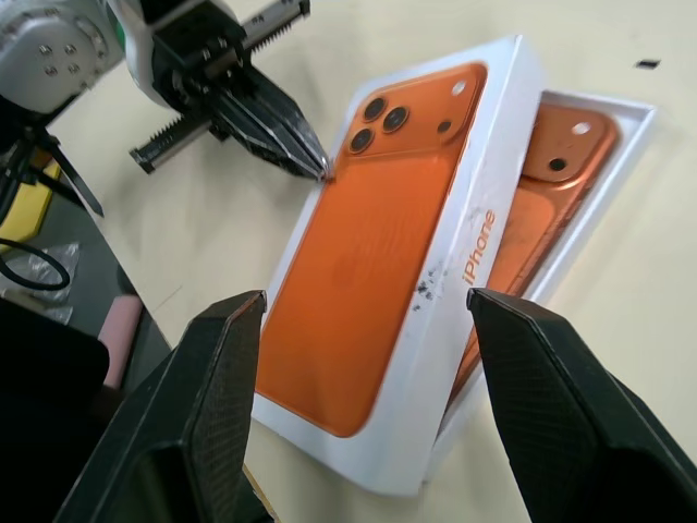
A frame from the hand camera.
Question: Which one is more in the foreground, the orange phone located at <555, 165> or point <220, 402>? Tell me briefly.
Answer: Should be point <220, 402>.

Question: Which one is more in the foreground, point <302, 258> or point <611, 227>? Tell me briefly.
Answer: Should be point <611, 227>.

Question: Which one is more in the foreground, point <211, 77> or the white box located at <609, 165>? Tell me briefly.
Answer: Should be the white box located at <609, 165>.

